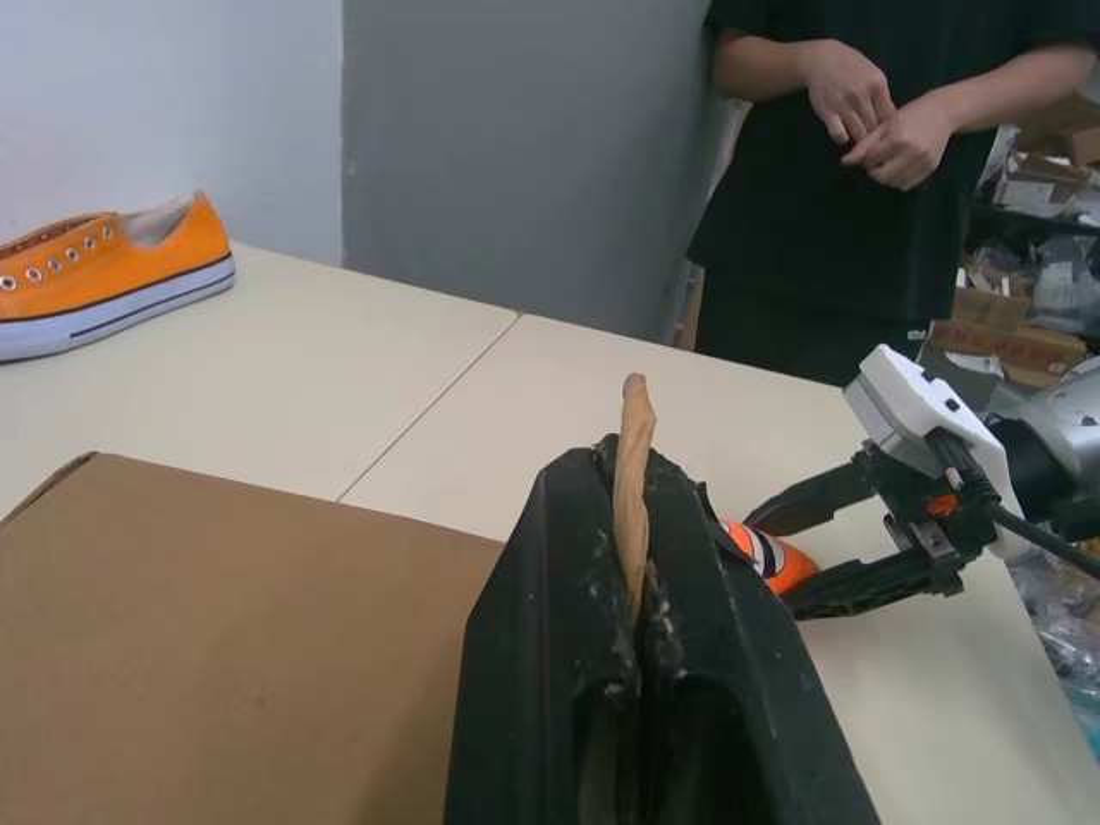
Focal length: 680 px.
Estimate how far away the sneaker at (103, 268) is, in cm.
50.7
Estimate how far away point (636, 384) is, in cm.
10.1
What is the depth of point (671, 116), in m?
0.89
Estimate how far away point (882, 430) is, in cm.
26.4
